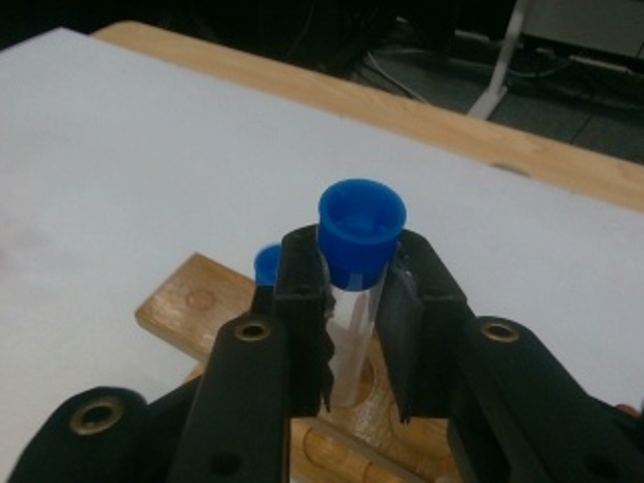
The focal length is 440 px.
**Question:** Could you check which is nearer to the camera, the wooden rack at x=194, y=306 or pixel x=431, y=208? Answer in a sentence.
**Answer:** Comparing the wooden rack at x=194, y=306 and pixel x=431, y=208, the smaller distance from the camera belongs to the wooden rack at x=194, y=306.

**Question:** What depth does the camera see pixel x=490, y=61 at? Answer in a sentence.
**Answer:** The estimated depth of pixel x=490, y=61 from the camera is 187.5 cm.

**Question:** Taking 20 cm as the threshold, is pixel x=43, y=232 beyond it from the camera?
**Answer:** Yes

